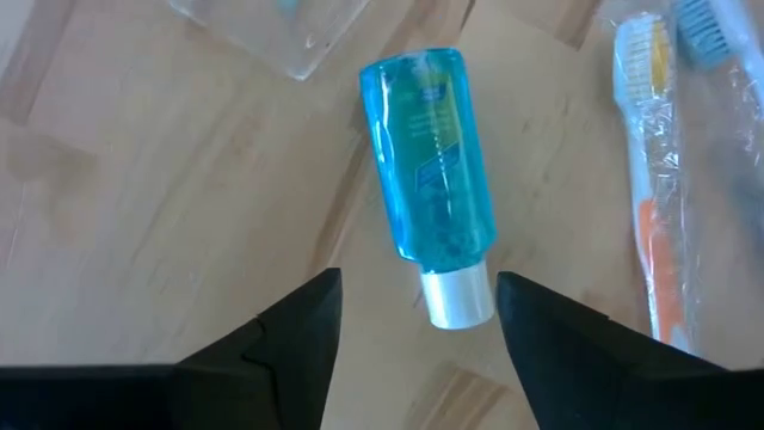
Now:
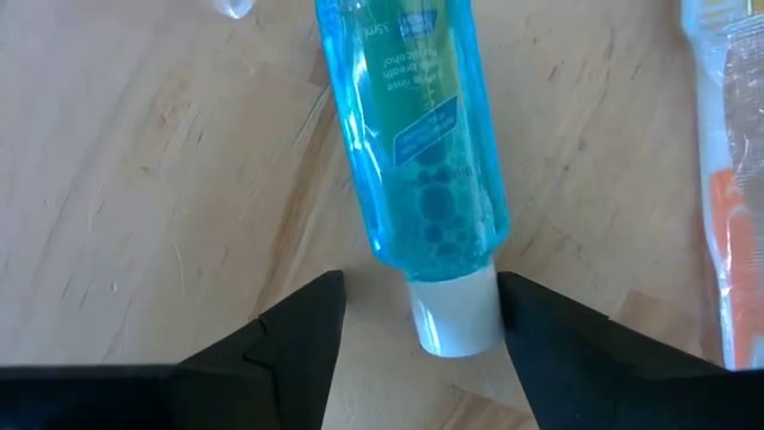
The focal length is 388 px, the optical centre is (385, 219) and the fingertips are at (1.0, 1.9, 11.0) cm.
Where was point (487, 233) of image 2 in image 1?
[481, 238]
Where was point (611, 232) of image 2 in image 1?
[569, 244]
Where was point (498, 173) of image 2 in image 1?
[488, 196]
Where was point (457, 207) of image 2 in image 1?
[459, 219]
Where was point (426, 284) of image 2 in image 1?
[437, 275]
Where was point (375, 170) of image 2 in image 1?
[401, 192]
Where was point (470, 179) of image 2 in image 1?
[468, 200]
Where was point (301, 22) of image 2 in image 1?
[345, 84]
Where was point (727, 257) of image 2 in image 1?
[651, 265]
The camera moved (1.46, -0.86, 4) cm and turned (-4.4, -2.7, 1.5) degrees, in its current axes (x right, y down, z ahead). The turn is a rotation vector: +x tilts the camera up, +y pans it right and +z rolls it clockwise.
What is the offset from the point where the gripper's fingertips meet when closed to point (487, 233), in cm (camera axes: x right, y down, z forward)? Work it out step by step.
Same point in image 1: (481, 238)
Lens distortion: small
Without the rotation = (481, 238) rotated by (4.4, 2.7, -1.5) degrees = (501, 205)
Parallax in y = 205 − 233 = -28 px
Pixels from centre = 205 − 219 = -14 px
Depth = (focal length × move down − pixels from centre × move ahead) / parallax = (388 × (-0.86) − (-14) × 4) / (-28) = (-333.68 − (-56)) / (-28) = -277.68 / (-28) = 9.9 cm
Right of the camera = (x − centre x) × depth / focal length = (487 − 385) × 9.9 / 388 = 2.6 cm
Down from the camera = (y − centre y) × depth / focal length = (233 − 219) × 9.9 / 388 = 0.4 cm
From the fingertips = (right, down, depth) − fingertips = (2.6, 0.4, 9.9) − (1.0, 1.9, 11.0) = (1.6, -1.5, -1.1) cm
Would the fingertips close on that exact spot? maybe
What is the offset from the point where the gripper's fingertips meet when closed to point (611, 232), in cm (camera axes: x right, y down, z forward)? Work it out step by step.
Same point in image 1: (569, 244)
Lens distortion: small
Without the rotation = (569, 244) rotated by (4.4, 2.7, -1.5) degrees = (592, 209)
Parallax in y = 209 − 232 = -23 px
Pixels from centre = 209 − 219 = -10 px
Depth = (focal length × move down − pixels from centre × move ahead) / parallax = (388 × (-0.86) − (-10) × 4) / (-23) = (-333.68 − (-40)) / (-23) = -293.68 / (-23) = 12.8 cm
Right of the camera = (x − centre x) × depth / focal length = (611 − 385) × 12.8 / 388 = 7.5 cm
Down from the camera = (y − centre y) × depth / focal length = (232 − 219) × 12.8 / 388 = 0.4 cm
From the fingertips = (right, down, depth) − fingertips = (7.5, 0.4, 12.8) − (1.0, 1.9, 11.0) = (6.5, -1.5, 1.8) cm
Would the fingertips close on that exact spot? no
